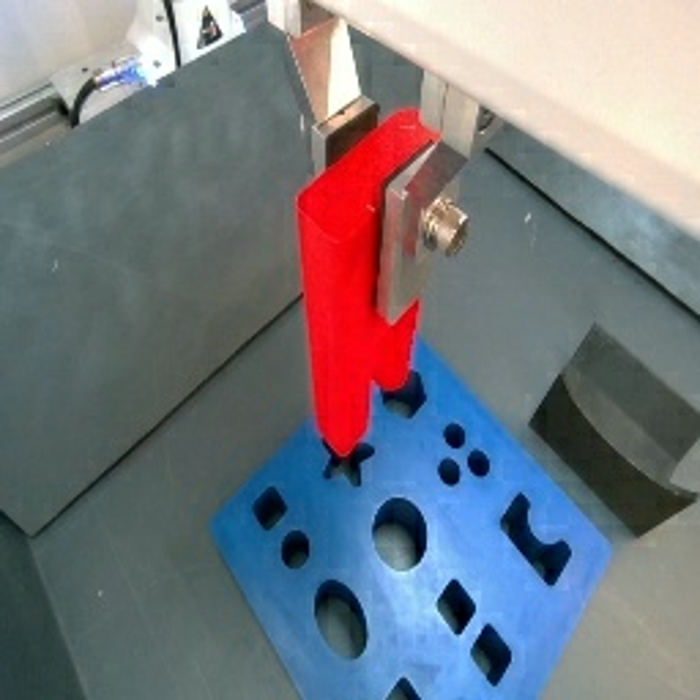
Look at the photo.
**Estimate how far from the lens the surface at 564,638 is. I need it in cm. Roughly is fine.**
30 centimetres.

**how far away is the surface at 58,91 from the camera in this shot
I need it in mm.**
661 millimetres.

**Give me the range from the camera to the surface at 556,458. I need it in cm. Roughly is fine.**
42 centimetres.

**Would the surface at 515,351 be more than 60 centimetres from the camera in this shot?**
No.

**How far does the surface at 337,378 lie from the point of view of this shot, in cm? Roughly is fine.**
16 centimetres.

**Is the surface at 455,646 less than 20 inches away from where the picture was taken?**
Yes.

